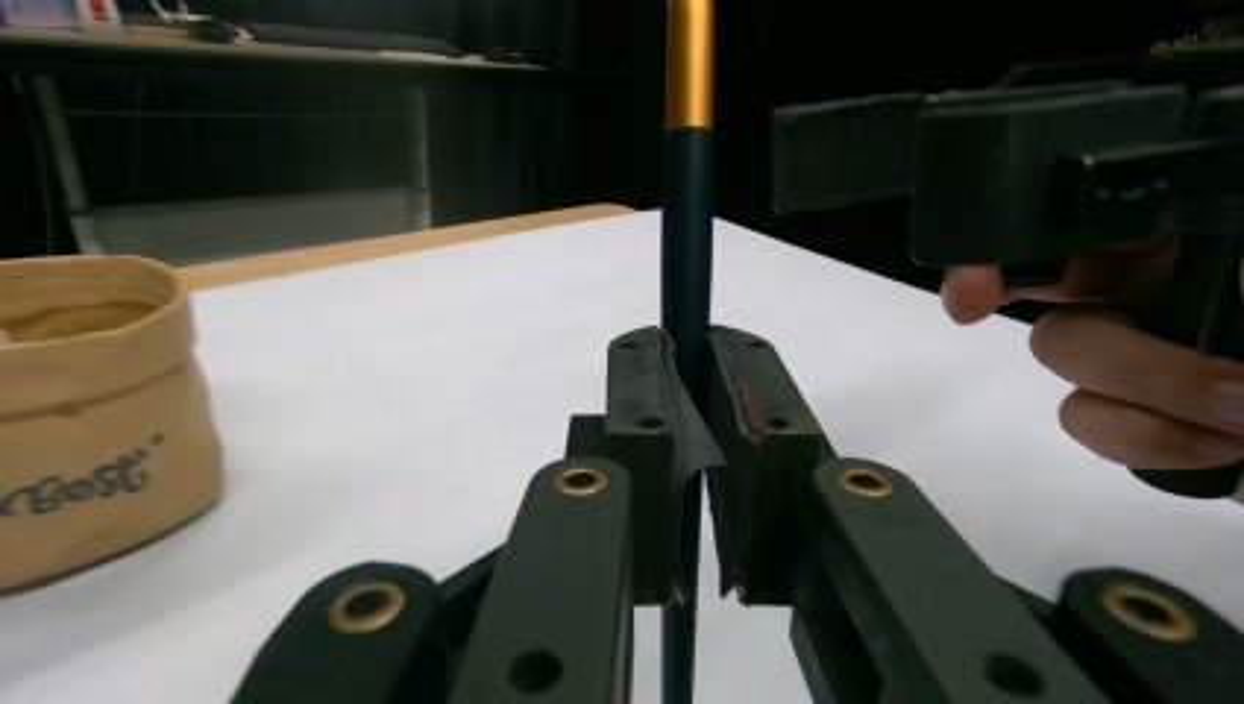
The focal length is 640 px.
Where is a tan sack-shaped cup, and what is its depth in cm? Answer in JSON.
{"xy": [110, 444], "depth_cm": 18.1}
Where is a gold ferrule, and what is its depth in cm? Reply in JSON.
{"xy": [688, 60], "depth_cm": 8.5}
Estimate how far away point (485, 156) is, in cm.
224.9
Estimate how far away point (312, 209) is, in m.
1.625
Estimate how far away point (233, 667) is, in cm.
17.0
